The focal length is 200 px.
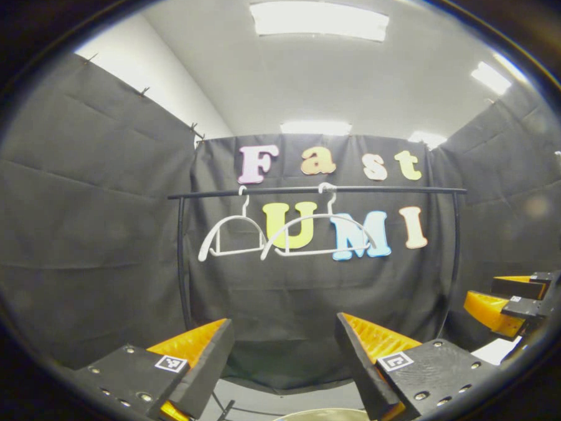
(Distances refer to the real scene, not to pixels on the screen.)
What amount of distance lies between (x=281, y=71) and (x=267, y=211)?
6.552ft

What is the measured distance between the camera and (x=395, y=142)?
51.86 inches

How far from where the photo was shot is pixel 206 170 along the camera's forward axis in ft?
4.780

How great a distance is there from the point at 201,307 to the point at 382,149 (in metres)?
1.824

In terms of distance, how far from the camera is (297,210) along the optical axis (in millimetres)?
1267

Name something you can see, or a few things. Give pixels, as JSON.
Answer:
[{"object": "rail", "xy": [314, 190]}]

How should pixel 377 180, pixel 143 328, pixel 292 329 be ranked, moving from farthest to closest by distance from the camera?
pixel 377 180 → pixel 292 329 → pixel 143 328

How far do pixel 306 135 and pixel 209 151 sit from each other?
803 millimetres

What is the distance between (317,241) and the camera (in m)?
1.186

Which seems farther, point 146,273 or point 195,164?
point 195,164

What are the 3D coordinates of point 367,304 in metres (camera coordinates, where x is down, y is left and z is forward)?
(0.631, -0.520, 0.983)

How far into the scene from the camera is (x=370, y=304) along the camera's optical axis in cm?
97.9

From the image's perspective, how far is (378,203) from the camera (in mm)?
1163

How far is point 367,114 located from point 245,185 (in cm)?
231.9

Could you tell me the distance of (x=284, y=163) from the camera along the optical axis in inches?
54.83

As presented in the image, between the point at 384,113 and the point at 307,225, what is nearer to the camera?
the point at 307,225

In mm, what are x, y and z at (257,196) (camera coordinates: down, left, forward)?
(-107, 154, 1324)

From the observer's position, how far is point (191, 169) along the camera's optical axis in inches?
56.26
